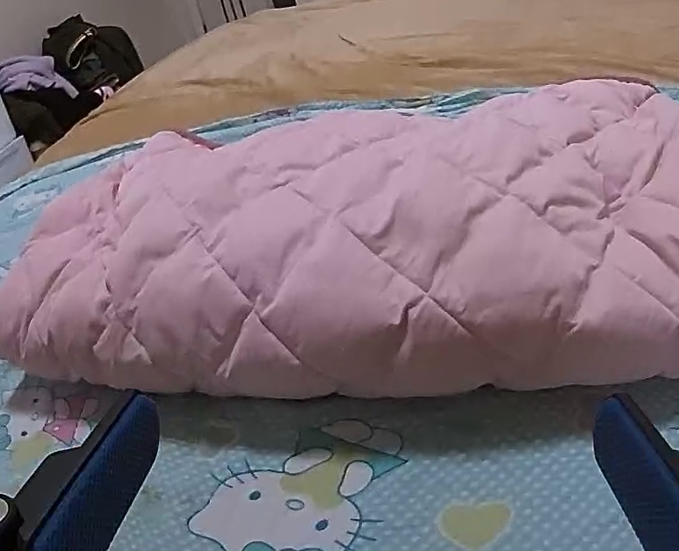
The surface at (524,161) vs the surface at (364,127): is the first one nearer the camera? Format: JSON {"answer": true}
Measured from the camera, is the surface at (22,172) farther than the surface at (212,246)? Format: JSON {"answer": true}
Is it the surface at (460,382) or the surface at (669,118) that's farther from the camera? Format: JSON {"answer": "surface at (669,118)"}
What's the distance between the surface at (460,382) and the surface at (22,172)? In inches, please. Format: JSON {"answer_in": 72.5}
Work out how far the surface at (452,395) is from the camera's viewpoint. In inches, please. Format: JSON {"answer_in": 12.2}
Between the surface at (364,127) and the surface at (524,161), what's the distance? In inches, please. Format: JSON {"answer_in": 6.2}
